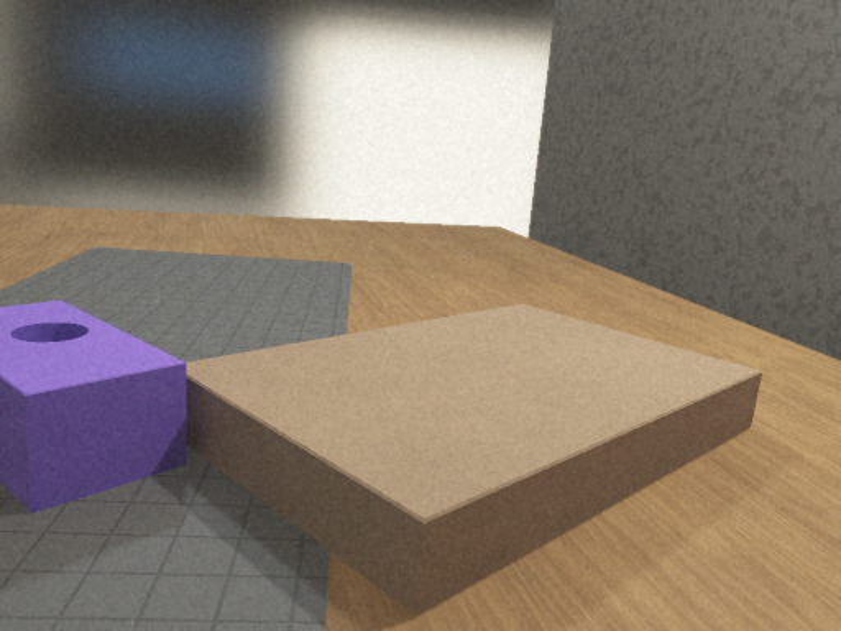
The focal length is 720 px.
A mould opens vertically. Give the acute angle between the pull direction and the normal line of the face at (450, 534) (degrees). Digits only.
90
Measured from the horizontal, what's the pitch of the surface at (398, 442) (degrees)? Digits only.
0
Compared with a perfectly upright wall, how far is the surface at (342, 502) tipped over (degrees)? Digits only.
0
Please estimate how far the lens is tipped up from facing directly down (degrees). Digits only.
76
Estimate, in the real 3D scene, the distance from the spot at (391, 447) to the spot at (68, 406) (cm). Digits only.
10.2
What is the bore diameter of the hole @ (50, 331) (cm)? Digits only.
2.7
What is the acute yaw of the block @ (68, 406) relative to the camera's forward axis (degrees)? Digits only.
49
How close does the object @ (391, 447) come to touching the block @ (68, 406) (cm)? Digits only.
0.7
